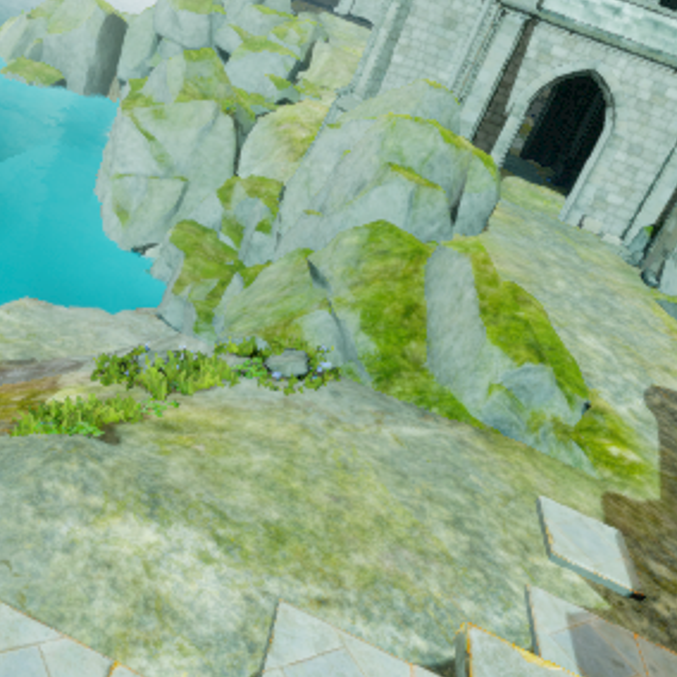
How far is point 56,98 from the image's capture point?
143 ft

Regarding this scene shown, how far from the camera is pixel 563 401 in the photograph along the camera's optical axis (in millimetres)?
12268

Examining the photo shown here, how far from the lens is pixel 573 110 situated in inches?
1397

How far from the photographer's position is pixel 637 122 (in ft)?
81.7

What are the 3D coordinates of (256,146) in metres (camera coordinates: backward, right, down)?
(-31.18, -3.48, -8.12)

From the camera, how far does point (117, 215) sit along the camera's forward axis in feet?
94.8

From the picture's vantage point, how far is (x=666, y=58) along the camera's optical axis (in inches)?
938

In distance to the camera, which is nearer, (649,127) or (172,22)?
(649,127)

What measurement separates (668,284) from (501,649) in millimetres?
17220

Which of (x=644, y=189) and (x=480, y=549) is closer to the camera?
(x=480, y=549)

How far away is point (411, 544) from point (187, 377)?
148 inches

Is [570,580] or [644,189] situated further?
[644,189]

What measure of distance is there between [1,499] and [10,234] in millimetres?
24812

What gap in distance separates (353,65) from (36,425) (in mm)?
39711

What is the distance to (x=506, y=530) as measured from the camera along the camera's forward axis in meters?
9.49

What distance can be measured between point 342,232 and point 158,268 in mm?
14059

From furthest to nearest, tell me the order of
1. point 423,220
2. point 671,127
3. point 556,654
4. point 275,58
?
point 275,58 > point 671,127 > point 423,220 > point 556,654

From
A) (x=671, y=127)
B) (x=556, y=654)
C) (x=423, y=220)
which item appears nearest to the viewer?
(x=556, y=654)

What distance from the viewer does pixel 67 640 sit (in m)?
5.67

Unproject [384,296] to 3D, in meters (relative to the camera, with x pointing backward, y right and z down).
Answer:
(-13.81, 0.75, -0.81)

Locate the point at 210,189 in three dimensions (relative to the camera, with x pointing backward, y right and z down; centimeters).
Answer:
(-2983, -516, -602)

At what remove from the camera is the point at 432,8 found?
2484 centimetres

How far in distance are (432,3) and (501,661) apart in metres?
22.3
